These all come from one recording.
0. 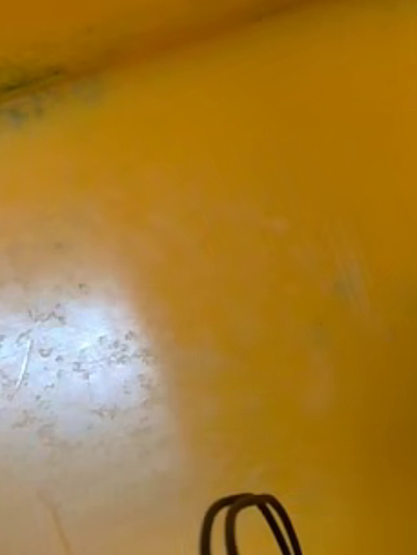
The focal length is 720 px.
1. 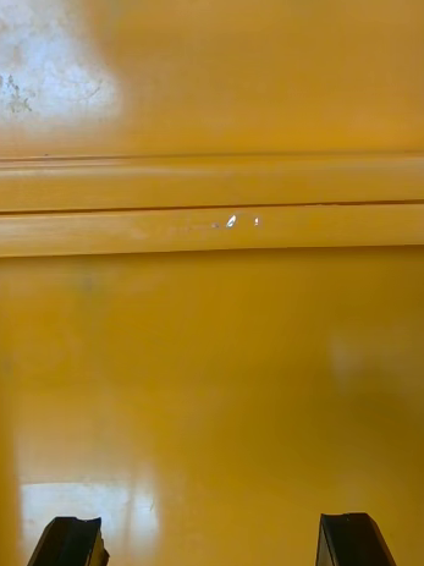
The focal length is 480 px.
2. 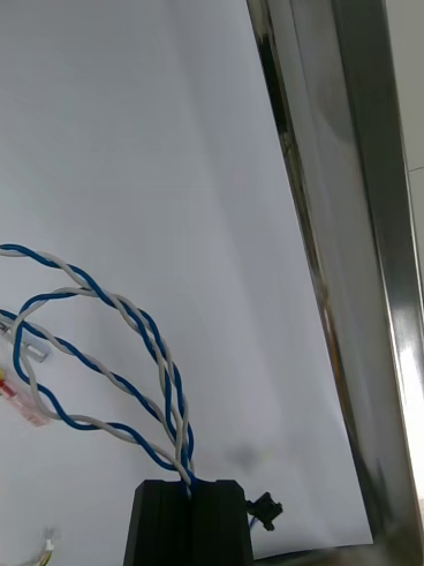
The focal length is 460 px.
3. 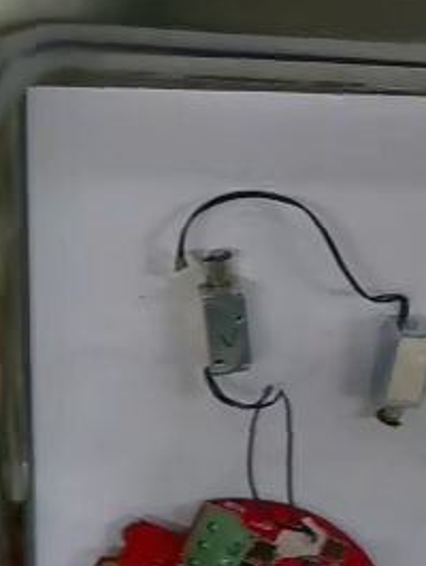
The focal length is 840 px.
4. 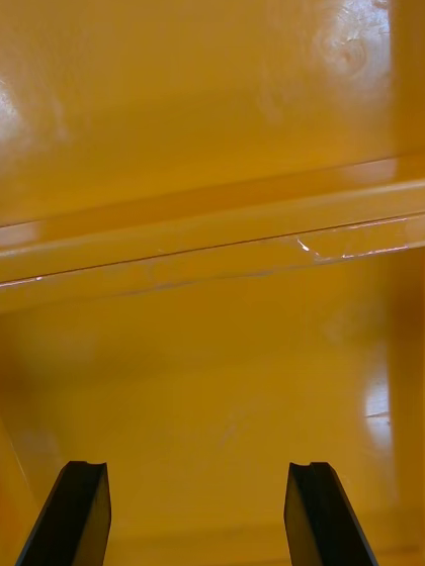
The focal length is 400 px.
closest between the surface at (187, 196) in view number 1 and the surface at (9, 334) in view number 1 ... surface at (187, 196) in view number 1
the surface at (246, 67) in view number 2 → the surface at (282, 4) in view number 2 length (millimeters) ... 19
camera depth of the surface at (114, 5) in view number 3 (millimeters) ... 150
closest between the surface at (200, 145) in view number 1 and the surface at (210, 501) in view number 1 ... surface at (200, 145) in view number 1
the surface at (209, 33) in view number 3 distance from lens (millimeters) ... 154
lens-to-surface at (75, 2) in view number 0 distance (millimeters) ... 103
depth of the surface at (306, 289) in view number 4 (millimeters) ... 256
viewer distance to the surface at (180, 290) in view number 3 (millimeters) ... 201
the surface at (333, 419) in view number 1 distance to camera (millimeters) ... 265
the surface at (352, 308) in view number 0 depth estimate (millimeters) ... 109
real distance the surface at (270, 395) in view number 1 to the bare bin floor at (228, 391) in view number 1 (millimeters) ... 23
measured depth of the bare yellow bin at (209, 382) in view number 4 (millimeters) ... 276
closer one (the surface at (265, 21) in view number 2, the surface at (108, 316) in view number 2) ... surface at (265, 21) in view number 2
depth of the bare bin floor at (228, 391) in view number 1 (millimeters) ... 259
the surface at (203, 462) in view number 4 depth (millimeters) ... 298
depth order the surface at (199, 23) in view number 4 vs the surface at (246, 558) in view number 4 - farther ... surface at (246, 558) in view number 4
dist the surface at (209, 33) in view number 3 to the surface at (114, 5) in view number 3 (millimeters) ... 18
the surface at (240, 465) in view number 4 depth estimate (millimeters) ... 299
